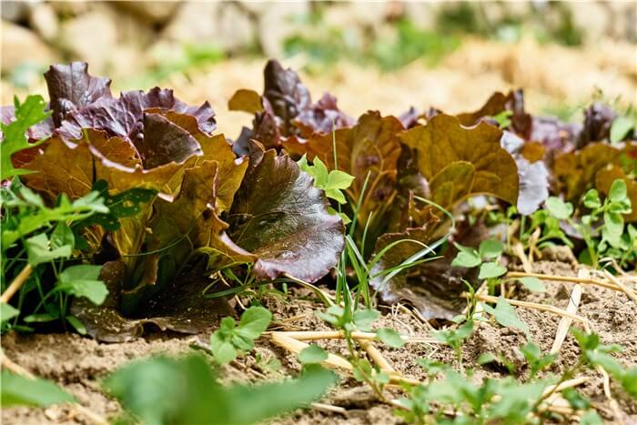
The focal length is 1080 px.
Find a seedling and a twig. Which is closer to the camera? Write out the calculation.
Seedling: at (607, 227), depth ~ 111.0 cm
Twig: at (341, 336), depth ~ 93.6 cm
Depths: 93.6 < 111.0
Closer to the camera: twig
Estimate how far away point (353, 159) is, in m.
1.10
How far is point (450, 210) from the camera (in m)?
1.14
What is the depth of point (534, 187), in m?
1.12
